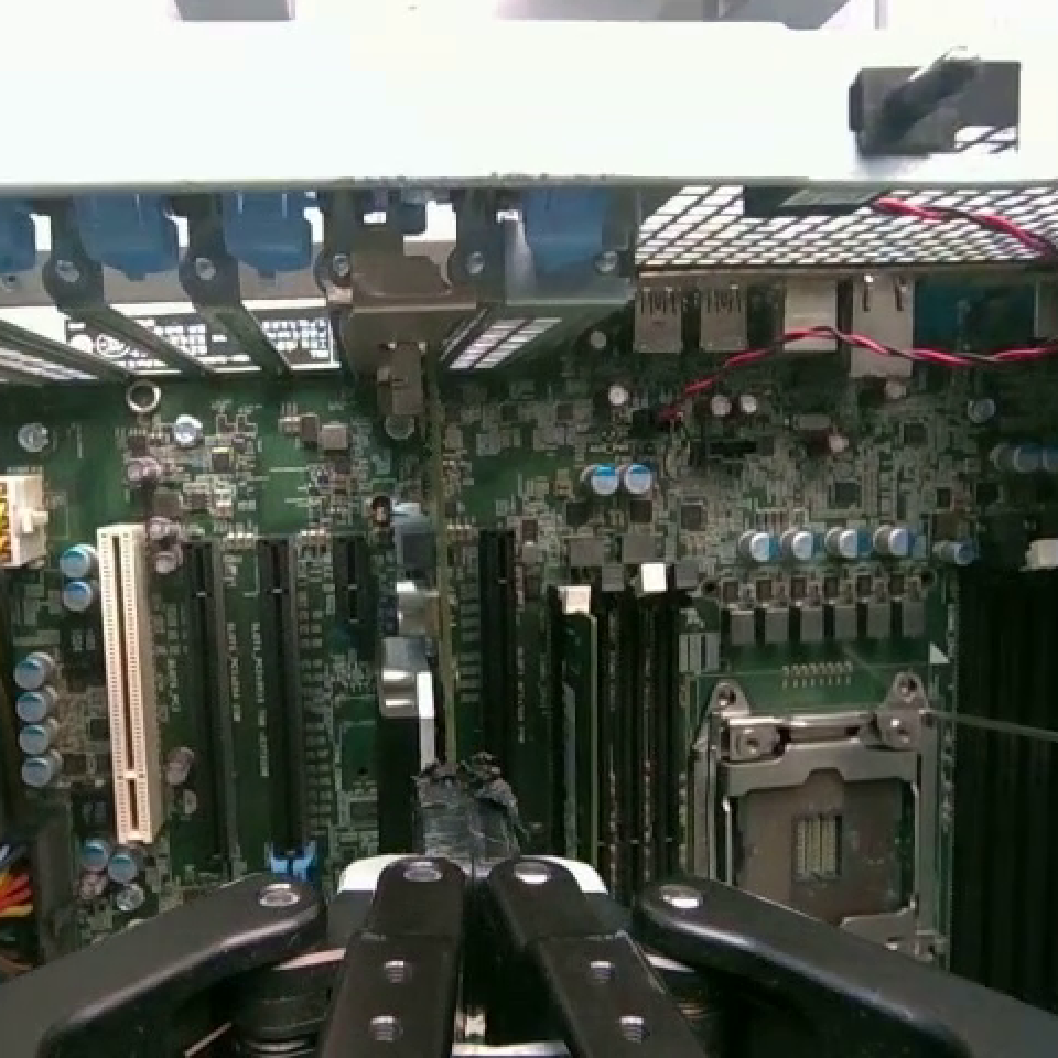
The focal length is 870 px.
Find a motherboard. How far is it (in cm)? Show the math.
Pixel: (633, 596)
Edge pixels: (14, 605), (954, 627)
Apparent size = sqrt((954 - 14)^2 + (627 - 605)^2) = 940 px
Physical size ≈ 27.3 cm
Depth = focal length * physical size / apparent size = 870 * 27.3 / 940 = 25.3 cm
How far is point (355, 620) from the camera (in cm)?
24.0
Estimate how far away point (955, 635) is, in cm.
25.8
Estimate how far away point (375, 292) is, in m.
0.133
